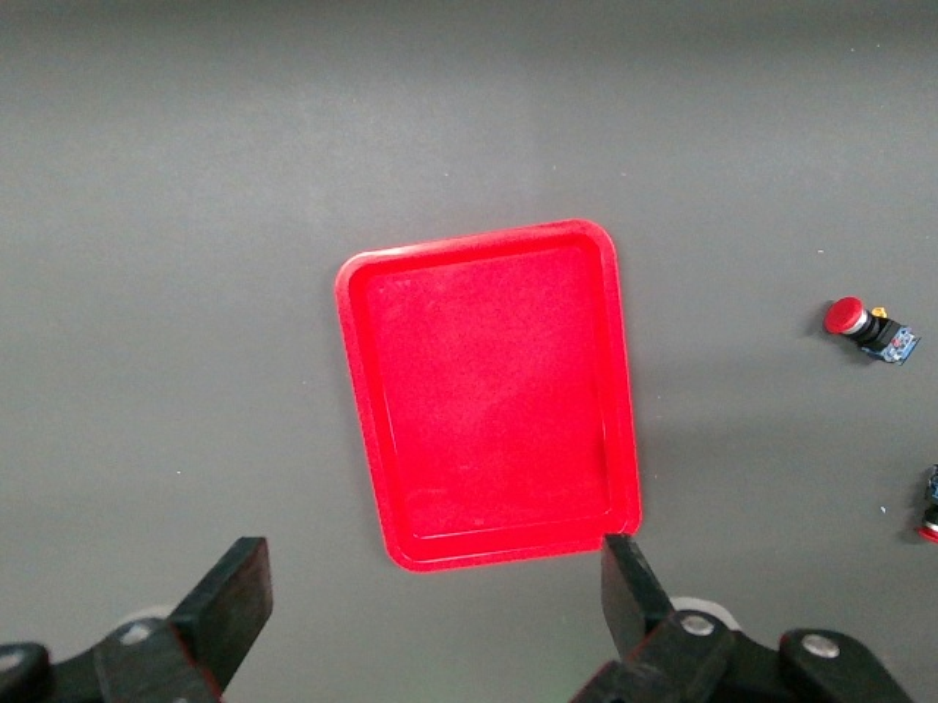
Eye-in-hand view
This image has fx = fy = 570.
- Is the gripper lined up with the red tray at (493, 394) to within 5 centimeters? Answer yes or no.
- yes
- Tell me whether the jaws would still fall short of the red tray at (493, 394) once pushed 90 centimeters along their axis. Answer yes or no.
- no
